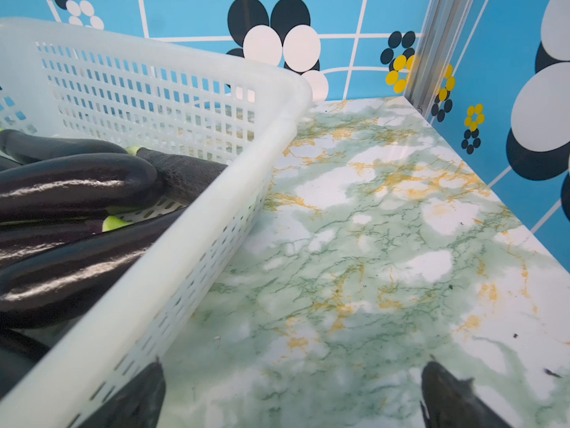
- For the gripper to line up with the basket located at <180, 248>, what vertical move in the end effector's frame is needed?
[A] 0.044 metres down
[B] 0.044 metres up
- [B] 0.044 metres up
- The topmost eggplant located at <37, 191>: lateral and vertical shift needed to align the TCP?
[A] 0.155 metres to the left / 0.034 metres up
[B] 0.155 metres to the right / 0.034 metres up
[C] 0.155 metres to the left / 0.034 metres down
[D] 0.155 metres to the right / 0.034 metres down
- [A] 0.155 metres to the left / 0.034 metres up
- left or right to line up w/ the basket located at <180, 248>?
[A] right
[B] left
- [B] left
- gripper pushed 0.17 metres where it points... still short of the topmost eggplant located at <37, 191>?
[A] No
[B] Yes
- [A] No
- if the hand moves 0.02 metres straight ahead, does it still fall short of the basket located at <180, 248>
[A] Yes
[B] No
- [B] No
